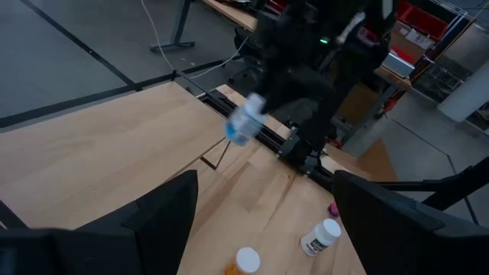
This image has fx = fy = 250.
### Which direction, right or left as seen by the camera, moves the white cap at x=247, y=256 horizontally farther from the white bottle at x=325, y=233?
left

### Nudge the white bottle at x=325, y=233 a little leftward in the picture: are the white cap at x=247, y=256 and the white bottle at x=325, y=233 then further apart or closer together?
closer together

